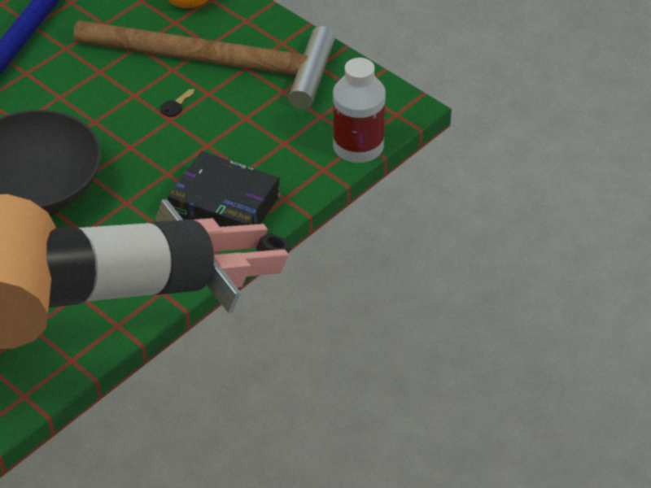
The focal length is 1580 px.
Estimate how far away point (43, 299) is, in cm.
122.8
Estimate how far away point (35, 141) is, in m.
1.671
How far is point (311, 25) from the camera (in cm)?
181.7
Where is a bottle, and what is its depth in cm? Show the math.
Location: (358, 113)
Endpoints: (333, 110), (384, 110)
Span in the image = 384 - 333 = 51 px
Physical span ≈ 5.3 cm
Distance from the camera = focal length · physical span / span in the image = 1580 · 5.3 / 51 = 164.2 cm
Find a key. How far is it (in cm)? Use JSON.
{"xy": [175, 105], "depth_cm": 172.3}
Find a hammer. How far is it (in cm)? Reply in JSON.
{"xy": [222, 53], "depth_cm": 175.3}
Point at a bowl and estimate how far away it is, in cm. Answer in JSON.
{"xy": [47, 158], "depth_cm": 166.7}
